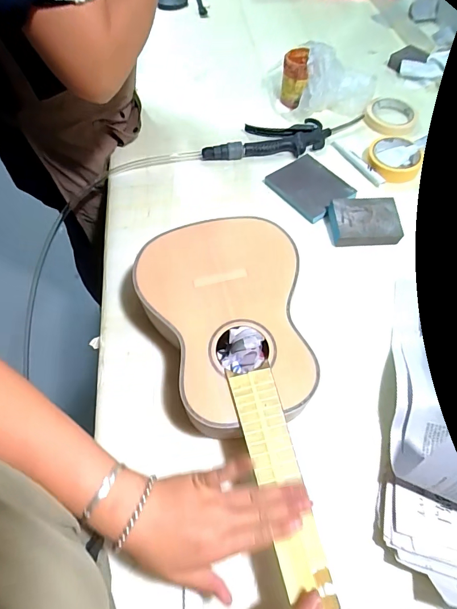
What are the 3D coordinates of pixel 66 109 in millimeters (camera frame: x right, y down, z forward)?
(-258, -310, 615)

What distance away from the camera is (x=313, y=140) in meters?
0.682

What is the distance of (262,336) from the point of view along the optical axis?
0.433 meters

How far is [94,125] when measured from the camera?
2.157ft

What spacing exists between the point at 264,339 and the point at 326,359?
0.123 metres

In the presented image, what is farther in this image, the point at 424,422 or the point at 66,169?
the point at 66,169

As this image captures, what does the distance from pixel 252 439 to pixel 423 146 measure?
0.580 meters

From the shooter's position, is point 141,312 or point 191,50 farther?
point 191,50

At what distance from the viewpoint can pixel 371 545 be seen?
0.390 m

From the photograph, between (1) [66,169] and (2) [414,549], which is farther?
(1) [66,169]

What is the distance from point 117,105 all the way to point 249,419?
0.563m

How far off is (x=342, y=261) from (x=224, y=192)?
233 mm

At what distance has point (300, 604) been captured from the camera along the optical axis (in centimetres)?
30.1

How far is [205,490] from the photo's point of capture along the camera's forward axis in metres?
0.331

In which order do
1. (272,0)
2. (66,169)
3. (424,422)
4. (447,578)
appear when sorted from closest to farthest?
(447,578) → (424,422) → (66,169) → (272,0)

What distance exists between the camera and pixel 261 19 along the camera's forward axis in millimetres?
918

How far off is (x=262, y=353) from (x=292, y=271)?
0.360ft

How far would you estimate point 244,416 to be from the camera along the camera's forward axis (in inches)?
15.27

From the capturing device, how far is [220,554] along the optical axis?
0.318 meters

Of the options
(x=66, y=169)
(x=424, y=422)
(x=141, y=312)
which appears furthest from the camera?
(x=66, y=169)

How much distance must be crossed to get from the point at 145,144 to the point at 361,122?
40.2cm

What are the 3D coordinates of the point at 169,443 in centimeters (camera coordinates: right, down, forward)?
(-6.8, 16.2, 44.9)

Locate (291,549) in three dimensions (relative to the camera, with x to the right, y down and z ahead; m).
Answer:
(0.054, 0.211, 0.333)
